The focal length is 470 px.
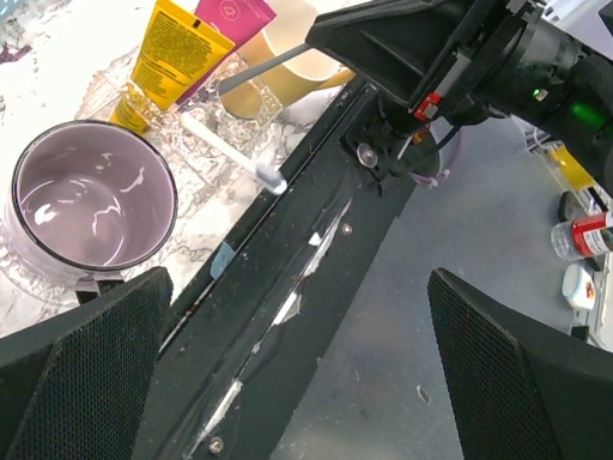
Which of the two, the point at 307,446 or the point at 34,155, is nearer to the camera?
the point at 34,155

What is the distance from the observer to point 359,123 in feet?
1.777

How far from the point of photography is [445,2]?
0.843ft

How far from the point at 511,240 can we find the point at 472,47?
1.603 ft

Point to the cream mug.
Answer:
[307,66]

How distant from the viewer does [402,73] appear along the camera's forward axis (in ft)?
0.968

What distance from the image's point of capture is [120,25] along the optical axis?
1.308 ft

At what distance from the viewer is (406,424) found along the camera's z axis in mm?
483

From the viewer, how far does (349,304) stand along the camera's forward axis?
47.4 centimetres

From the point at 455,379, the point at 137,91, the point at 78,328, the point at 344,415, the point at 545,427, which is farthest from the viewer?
the point at 344,415

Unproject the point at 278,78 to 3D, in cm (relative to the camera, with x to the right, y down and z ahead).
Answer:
(-2.2, -11.9, 36.8)

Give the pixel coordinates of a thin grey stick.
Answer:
(269, 60)

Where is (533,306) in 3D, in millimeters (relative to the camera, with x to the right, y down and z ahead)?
(336, 112, 684)

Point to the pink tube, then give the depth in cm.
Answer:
(235, 7), 29.5 cm

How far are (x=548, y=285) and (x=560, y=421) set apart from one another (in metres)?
0.743

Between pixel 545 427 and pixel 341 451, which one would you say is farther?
pixel 341 451

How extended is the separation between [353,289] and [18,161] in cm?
32.5

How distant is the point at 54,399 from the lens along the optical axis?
0.288 feet

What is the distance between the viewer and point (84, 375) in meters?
0.098

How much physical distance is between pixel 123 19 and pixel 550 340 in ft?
1.398
